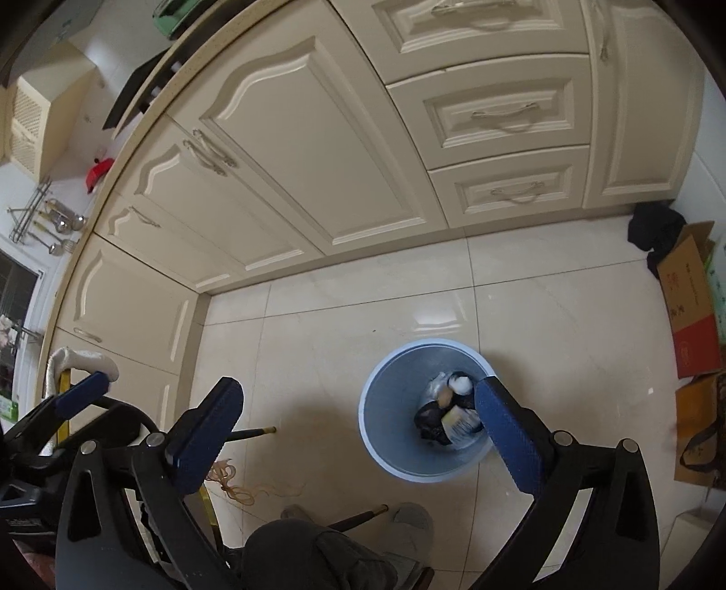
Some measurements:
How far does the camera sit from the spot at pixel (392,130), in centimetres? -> about 47.3 cm
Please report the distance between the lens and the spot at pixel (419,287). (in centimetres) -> about 81.4 cm
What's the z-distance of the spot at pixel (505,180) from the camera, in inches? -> about 21.6 in
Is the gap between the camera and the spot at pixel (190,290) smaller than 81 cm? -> no
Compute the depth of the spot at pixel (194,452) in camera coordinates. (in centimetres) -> about 6.8 cm
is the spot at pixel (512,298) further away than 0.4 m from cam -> yes
